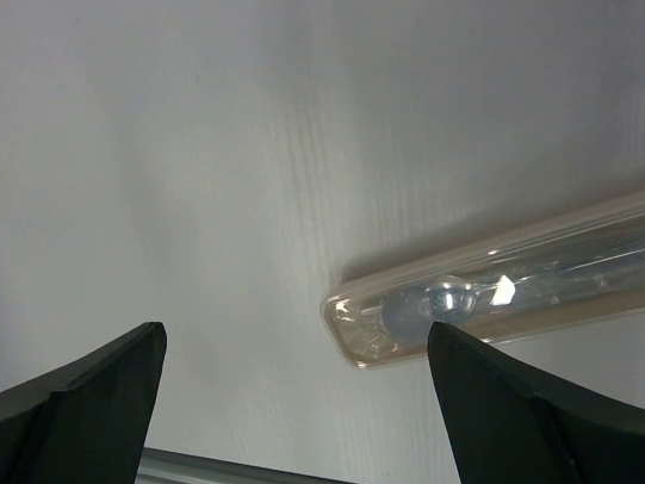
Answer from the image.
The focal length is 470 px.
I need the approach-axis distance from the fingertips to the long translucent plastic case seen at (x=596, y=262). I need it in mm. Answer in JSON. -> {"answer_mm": 54}
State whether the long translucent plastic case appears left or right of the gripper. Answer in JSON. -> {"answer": "right"}
